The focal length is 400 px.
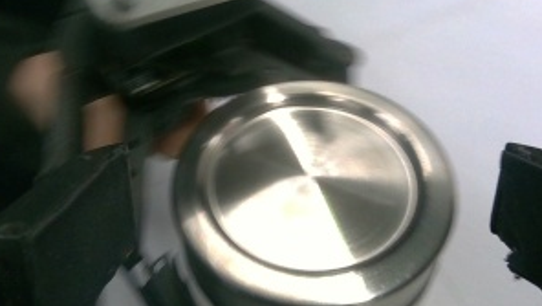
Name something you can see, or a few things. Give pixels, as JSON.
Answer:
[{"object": "lid", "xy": [304, 184]}]

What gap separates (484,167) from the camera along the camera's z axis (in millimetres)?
279

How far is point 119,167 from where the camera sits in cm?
8.5

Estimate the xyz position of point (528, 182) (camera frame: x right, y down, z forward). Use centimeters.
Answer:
(5.1, 0.6, 7.8)

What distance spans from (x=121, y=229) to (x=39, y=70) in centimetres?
16.6

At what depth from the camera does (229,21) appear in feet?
0.409

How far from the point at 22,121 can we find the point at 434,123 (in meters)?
0.282

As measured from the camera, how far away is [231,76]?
142mm

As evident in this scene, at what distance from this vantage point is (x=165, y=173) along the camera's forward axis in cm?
31.1

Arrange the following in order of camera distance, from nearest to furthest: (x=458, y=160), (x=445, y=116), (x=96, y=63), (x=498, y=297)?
1. (x=96, y=63)
2. (x=498, y=297)
3. (x=458, y=160)
4. (x=445, y=116)

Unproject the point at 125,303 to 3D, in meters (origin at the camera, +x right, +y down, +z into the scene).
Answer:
(-0.091, 0.094, 0.252)

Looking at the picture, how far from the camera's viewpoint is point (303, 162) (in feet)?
0.346

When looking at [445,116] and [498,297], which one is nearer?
[498,297]

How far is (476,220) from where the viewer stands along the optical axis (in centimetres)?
25.4

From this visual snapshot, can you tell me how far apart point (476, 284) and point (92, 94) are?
0.733 ft

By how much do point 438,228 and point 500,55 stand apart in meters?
0.325

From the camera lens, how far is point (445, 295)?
0.744ft

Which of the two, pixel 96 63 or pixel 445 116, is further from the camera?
pixel 445 116
